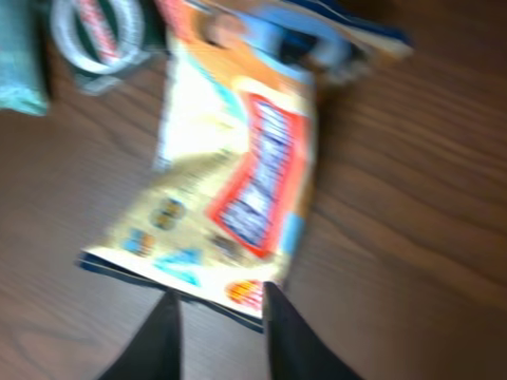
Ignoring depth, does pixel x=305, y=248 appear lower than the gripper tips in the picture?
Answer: no
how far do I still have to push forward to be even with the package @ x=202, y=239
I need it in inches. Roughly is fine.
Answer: 4 inches
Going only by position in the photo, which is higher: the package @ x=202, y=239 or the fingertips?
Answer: the package @ x=202, y=239
